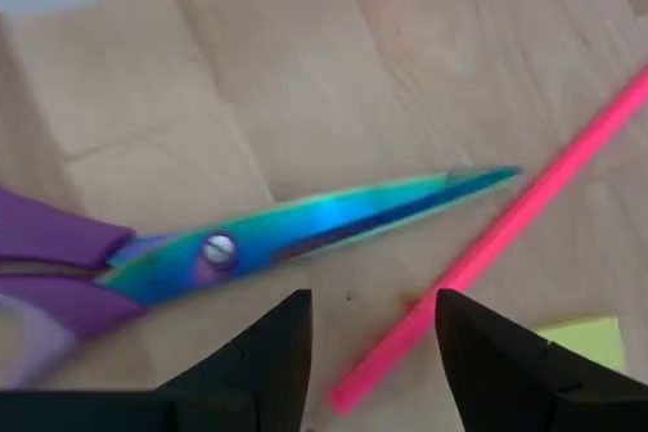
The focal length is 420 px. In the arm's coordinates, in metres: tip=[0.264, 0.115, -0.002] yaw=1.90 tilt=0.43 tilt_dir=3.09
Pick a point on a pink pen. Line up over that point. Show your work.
Pink pen: pixel (505, 232)
Where the gripper would land: (360, 297)
Error right in the image ≈ 0.046 m
Error up in the image ≈ 0.020 m
Image right, in the arm's axes = (cos(yaw), sin(yaw)) = (cos(1.90), sin(1.90)) = (-0.323, 0.946)
Image up, in the arm's axes = (-sin(yaw), cos(yaw)) = (-0.946, -0.323)
Move = error right × image right + error up × image up = 0.046 × (-0.323, 0.946) + 0.020 × (-0.946, -0.323) = (-0.034, 0.037) m
New position = tip + move = (0.264, 0.115) + (-0.034, 0.037) = (0.230, 0.152) m
Length of the move = √((-0.034)² + 0.037²) = 0.050 m
Lined up to begin with (within 0.02 m)? 0.050 ≥ 0.02, so no
